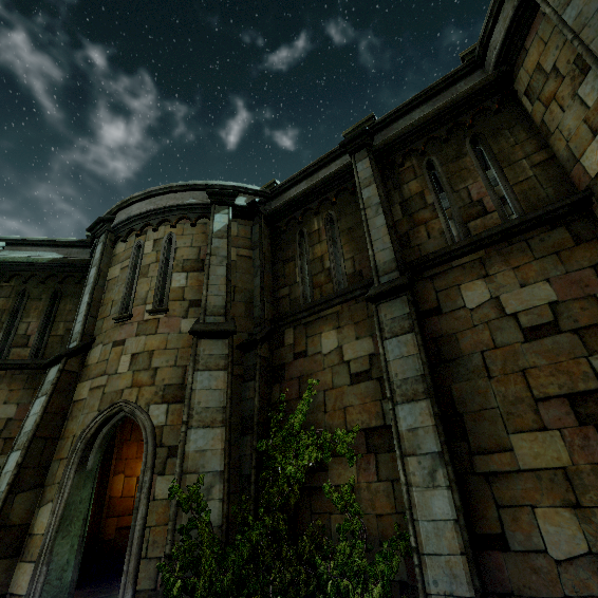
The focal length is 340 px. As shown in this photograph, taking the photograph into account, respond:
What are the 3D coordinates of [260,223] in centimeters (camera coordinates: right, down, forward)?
(-115, -226, 1010)

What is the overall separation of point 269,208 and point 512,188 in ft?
21.5

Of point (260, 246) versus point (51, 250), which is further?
point (51, 250)

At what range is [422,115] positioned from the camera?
797cm

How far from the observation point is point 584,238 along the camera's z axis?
527 centimetres

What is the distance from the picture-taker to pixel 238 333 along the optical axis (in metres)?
8.43

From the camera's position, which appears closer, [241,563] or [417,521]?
[417,521]

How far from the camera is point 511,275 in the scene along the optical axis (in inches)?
224

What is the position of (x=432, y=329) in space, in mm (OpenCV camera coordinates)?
(2440, 546, 6137)

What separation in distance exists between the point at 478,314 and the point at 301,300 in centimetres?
410

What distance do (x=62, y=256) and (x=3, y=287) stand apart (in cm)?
195

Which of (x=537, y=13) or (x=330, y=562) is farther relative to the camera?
(x=537, y=13)

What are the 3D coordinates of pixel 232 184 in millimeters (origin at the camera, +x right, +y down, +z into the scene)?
(-2016, -3514, 10368)

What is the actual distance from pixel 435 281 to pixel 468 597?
15.3 feet

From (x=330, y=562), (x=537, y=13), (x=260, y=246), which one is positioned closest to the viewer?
(x=330, y=562)

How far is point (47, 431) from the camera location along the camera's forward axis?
24.9ft

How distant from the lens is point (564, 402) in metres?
4.54

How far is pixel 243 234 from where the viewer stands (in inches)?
395

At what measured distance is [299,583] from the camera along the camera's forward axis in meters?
5.61

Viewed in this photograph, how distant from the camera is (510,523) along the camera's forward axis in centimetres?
434

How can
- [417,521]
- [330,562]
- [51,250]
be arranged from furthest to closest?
[51,250] > [330,562] > [417,521]

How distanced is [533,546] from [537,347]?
259 centimetres

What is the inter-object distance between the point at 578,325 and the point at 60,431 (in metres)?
10.3
